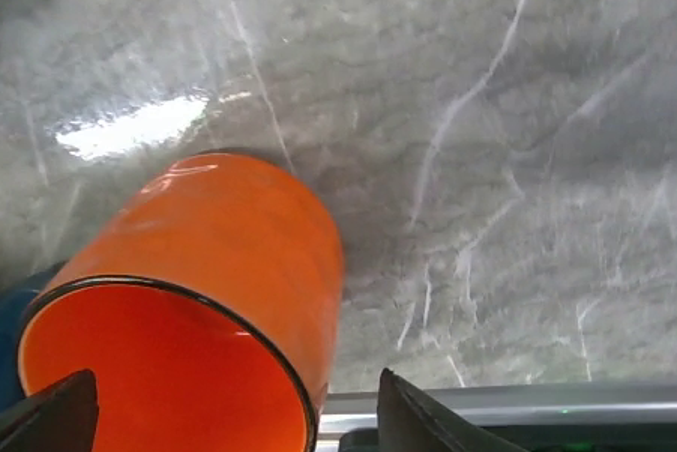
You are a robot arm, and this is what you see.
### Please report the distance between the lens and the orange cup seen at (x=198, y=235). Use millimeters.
149

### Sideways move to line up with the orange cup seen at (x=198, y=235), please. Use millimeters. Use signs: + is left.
9

